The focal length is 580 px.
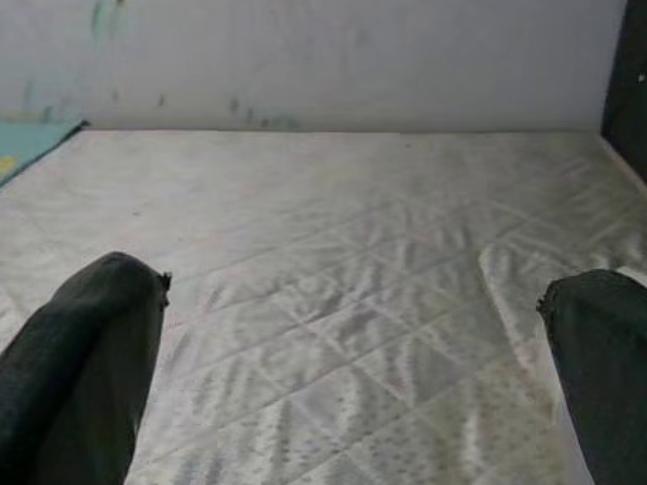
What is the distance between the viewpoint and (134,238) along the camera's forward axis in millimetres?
975

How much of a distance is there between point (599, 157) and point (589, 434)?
1233 millimetres

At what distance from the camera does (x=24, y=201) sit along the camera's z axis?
1.117 m

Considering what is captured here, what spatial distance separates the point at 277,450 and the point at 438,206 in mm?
589

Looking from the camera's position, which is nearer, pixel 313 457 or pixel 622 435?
pixel 622 435

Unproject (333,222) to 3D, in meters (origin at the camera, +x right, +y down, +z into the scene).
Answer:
(0.016, -0.033, 0.999)

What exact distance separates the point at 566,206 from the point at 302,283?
0.503 m

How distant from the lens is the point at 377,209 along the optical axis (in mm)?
1036

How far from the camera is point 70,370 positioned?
0.065 meters

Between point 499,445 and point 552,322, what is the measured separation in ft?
1.777

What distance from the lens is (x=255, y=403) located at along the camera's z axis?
639 mm

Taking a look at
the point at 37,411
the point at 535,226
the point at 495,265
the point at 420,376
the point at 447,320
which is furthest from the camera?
the point at 535,226

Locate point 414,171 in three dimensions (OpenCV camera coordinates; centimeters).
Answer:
(18.1, -14.1, 117.2)

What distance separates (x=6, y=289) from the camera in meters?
0.852

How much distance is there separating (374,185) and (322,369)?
52.0cm

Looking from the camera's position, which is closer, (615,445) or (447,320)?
(615,445)

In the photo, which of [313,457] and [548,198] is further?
[548,198]

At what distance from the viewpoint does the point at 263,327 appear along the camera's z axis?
75.5 centimetres

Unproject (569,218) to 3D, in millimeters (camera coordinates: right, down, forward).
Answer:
(413, -40, 987)

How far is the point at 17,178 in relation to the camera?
1.218 metres

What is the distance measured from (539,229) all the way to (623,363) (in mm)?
934

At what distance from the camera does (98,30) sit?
138.8cm

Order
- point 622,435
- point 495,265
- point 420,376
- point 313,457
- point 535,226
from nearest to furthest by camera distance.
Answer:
point 622,435, point 313,457, point 420,376, point 495,265, point 535,226
